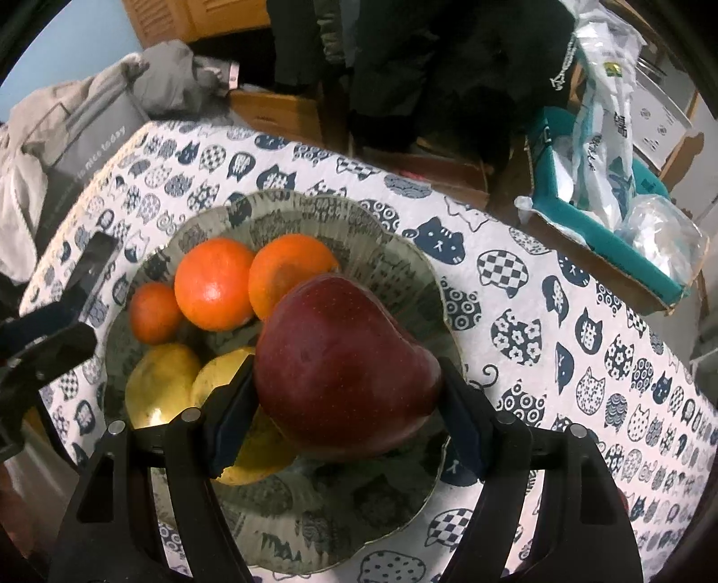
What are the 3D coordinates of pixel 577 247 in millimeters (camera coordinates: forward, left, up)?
(266, -301, 56)

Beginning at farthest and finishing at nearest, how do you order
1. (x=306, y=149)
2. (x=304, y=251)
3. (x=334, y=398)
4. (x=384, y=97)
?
1. (x=384, y=97)
2. (x=306, y=149)
3. (x=304, y=251)
4. (x=334, y=398)

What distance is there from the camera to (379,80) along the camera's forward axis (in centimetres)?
30.2

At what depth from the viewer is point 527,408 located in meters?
0.137

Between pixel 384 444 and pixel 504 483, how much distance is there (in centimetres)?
4.9

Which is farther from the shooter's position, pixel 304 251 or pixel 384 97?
pixel 384 97

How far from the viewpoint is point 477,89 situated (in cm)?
31.4

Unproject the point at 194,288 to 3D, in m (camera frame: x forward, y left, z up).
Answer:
(0.158, 0.098, 0.001)

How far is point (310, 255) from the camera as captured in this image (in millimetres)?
151

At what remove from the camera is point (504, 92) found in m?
0.287

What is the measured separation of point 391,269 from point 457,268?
47 mm

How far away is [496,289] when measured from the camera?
0.173 m

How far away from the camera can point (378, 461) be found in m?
0.144

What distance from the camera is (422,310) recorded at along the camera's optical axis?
0.171m

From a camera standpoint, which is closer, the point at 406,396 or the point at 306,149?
the point at 406,396

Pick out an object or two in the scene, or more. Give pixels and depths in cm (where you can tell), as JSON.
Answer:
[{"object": "glass bowl", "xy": [395, 251]}, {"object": "dark red apple", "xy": [345, 372], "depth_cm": 8.1}]

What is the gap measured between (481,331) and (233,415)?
0.481 ft

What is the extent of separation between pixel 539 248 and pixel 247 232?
24.1 centimetres
